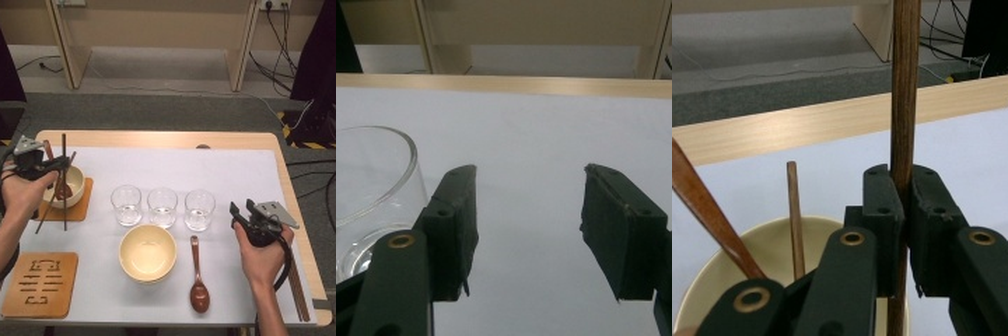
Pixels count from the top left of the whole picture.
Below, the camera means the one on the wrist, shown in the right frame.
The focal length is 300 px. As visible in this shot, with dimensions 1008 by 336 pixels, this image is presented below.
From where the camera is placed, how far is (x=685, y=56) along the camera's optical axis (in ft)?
5.80

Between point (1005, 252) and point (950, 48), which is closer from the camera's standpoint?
point (1005, 252)

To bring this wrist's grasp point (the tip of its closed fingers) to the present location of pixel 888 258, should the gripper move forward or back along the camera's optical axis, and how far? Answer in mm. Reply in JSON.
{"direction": "back", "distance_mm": 33}

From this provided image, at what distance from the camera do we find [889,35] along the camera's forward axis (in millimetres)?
1649

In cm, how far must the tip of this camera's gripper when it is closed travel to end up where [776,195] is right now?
20.6

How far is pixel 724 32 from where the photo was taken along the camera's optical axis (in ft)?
6.48

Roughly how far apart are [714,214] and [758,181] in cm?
12.8

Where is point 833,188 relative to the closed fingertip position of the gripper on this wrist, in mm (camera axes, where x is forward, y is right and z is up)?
(194, -27, -13)

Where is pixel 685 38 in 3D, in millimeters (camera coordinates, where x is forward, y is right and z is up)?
(1903, -911, 771)

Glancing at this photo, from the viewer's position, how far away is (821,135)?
1.256ft

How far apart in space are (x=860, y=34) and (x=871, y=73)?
49.9 cm

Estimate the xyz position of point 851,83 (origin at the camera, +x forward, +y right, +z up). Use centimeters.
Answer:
(164.0, 6.8, 45.6)

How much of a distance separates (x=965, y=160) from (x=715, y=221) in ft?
0.86

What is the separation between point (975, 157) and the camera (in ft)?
1.10

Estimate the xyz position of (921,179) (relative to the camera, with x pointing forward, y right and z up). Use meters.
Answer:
(0.096, 0.027, -0.004)

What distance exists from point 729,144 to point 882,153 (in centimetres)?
17.9

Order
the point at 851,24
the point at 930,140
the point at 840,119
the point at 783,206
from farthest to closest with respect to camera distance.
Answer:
the point at 851,24
the point at 840,119
the point at 930,140
the point at 783,206

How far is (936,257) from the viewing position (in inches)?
3.04

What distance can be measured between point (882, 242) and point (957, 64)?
1.98m

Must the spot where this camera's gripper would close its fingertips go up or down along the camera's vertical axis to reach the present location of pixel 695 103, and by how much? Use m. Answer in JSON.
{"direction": "up", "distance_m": 0.311}

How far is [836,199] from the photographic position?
297 mm

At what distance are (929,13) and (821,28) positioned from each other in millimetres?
791

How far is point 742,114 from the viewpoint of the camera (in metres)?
1.44

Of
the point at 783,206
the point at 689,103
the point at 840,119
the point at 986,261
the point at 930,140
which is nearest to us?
the point at 986,261

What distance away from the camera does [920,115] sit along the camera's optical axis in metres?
0.41

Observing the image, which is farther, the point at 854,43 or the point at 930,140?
the point at 854,43

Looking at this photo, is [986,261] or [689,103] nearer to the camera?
[986,261]
